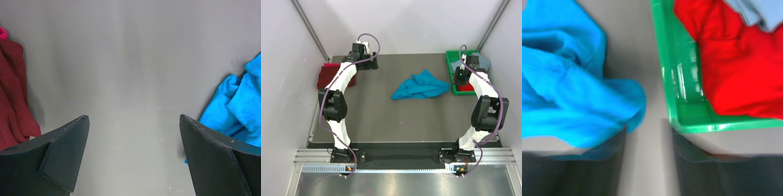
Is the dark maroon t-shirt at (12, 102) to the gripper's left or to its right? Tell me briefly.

The answer is left.

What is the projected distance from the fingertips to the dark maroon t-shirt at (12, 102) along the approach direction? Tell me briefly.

2 in or so.

